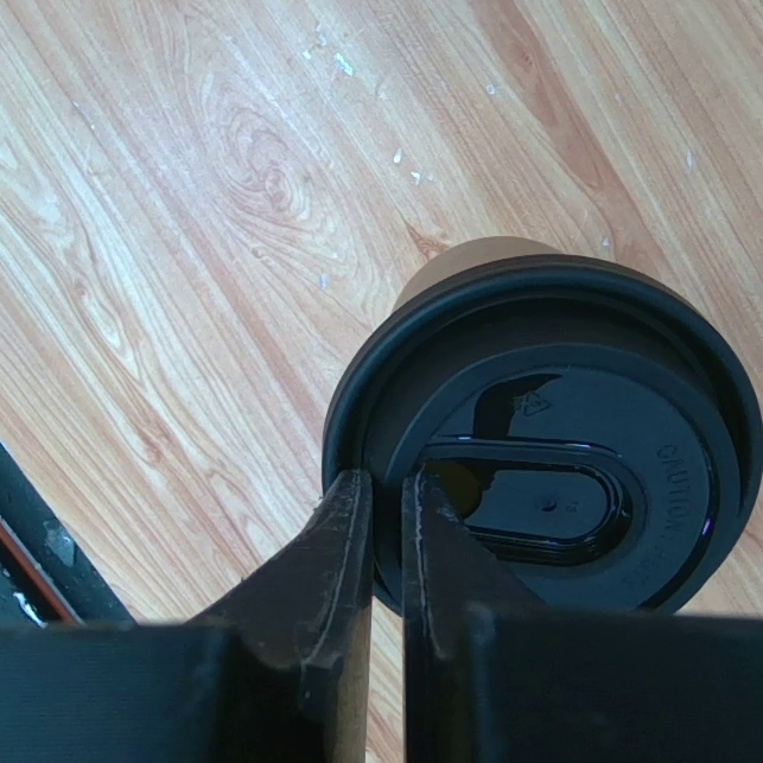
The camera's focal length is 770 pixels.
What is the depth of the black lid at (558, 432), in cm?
14.7
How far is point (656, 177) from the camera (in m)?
0.275
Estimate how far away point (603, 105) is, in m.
0.271
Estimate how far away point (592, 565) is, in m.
0.146
